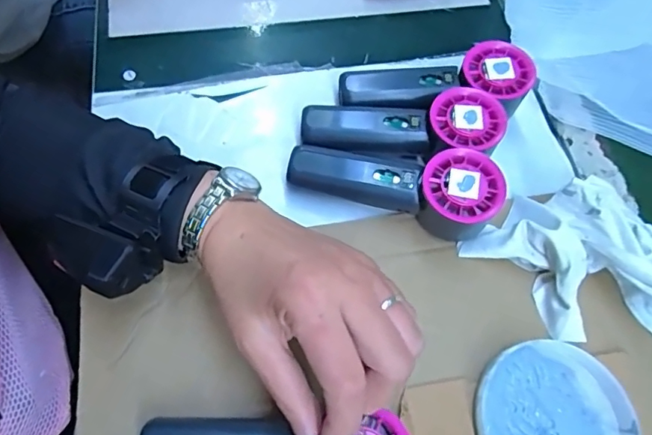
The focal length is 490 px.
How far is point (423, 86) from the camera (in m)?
0.392
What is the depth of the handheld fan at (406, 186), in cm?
37.2
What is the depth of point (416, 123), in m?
0.372
